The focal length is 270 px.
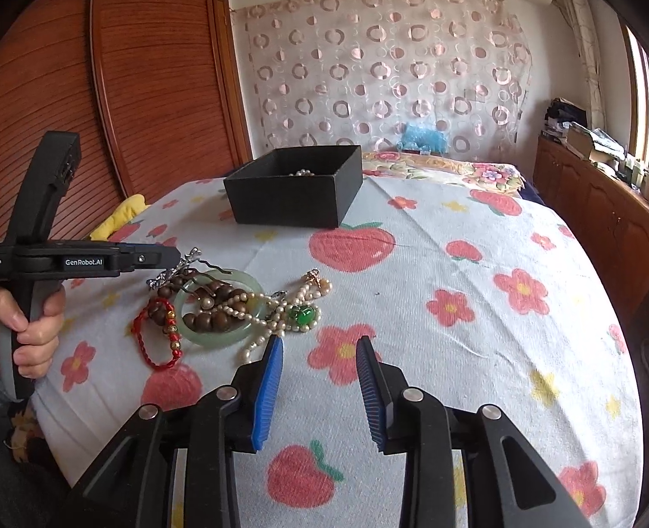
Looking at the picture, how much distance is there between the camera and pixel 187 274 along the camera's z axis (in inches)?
8.26

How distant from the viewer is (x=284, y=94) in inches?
74.03

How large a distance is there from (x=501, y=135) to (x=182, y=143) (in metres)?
2.076

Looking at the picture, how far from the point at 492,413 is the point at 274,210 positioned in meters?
0.256

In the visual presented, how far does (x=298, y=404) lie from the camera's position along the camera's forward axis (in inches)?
5.04

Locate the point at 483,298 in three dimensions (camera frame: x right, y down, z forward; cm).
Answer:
(11.9, 2.4, 17.1)

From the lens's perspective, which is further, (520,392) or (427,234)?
(427,234)

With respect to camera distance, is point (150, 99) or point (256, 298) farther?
point (150, 99)

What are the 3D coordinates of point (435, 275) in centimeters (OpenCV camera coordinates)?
(8.8, 0.8, 19.7)

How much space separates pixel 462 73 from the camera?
4.462ft

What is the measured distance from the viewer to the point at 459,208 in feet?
0.919

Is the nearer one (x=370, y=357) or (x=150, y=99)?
(x=370, y=357)

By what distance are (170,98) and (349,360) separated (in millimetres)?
1219

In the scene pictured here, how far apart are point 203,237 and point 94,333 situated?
0.544 ft

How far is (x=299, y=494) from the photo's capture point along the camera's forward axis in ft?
0.289

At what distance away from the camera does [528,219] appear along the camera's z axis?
0.837 ft

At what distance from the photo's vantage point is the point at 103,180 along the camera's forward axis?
66.1cm

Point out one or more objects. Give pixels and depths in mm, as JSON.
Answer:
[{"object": "flowered bedsheet", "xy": [450, 315], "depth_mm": 164}, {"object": "wooden panelling", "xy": [149, 95], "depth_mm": 716}]
